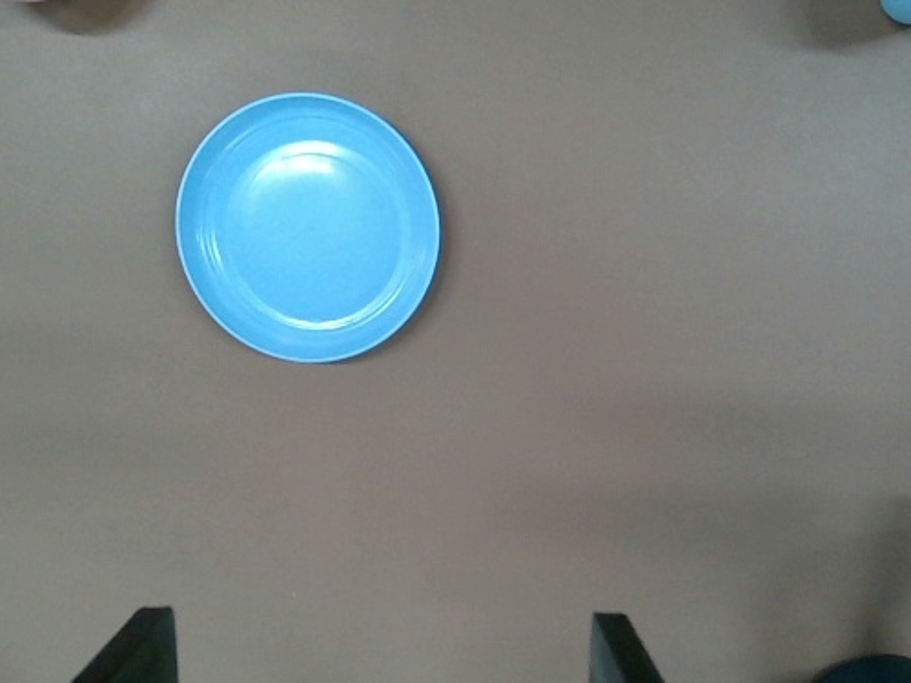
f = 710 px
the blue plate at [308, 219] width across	0.197 meters
